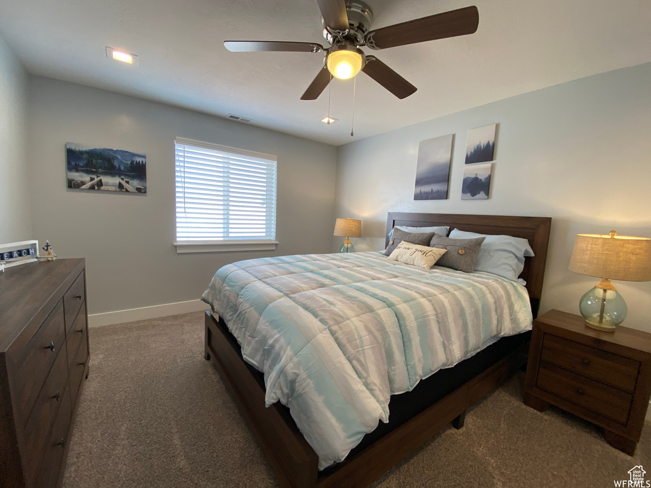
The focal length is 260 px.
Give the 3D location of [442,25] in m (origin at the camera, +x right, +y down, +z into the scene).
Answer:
(0.55, -1.03, 1.23)

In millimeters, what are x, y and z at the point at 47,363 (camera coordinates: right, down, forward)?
(-1060, 457, 1002)

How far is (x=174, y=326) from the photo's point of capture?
2875mm

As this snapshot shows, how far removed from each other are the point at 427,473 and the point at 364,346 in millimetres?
836

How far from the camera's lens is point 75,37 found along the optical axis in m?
1.81

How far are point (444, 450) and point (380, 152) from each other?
3.30 m

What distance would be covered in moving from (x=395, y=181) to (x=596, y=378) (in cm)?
263

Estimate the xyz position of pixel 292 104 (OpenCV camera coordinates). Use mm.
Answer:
(-347, -1475, 2771)

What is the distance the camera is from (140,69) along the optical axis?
7.20 ft

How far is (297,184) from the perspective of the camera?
4.01 m

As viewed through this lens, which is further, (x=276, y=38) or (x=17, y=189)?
(x=17, y=189)

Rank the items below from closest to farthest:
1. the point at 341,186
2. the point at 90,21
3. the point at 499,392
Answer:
1. the point at 90,21
2. the point at 499,392
3. the point at 341,186

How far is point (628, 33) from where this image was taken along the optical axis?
1546mm

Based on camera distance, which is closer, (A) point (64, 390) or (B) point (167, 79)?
(A) point (64, 390)

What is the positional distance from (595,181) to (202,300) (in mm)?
3214

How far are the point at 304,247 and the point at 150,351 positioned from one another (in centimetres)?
242

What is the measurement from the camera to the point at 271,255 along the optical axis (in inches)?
152

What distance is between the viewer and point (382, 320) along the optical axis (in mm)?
1239

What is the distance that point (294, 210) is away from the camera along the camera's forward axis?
4.03m

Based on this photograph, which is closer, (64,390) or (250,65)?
(64,390)

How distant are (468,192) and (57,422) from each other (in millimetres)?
3391

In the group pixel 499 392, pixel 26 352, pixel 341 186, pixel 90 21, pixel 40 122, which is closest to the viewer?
pixel 26 352

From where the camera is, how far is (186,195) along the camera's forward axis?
318 centimetres
